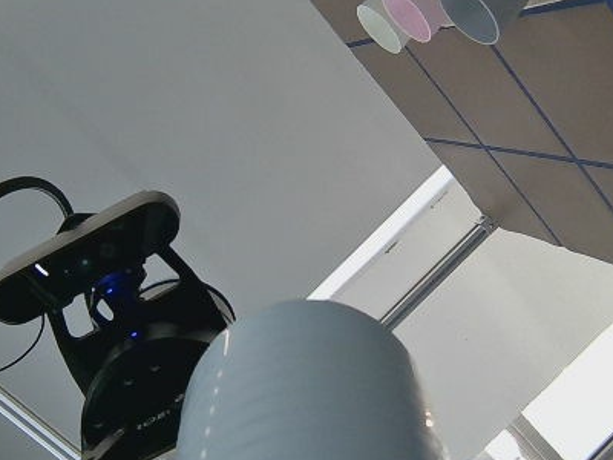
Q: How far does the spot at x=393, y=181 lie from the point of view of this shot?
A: 2.58m
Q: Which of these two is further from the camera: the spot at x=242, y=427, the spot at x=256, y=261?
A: The spot at x=256, y=261
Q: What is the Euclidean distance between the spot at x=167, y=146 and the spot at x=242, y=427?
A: 2.26m
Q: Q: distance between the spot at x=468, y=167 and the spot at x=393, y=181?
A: 1.25m
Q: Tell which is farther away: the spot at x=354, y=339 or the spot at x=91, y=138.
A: The spot at x=91, y=138
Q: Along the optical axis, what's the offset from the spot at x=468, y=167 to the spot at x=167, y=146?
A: 1.00m
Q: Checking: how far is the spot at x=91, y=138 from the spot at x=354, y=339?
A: 2.23m
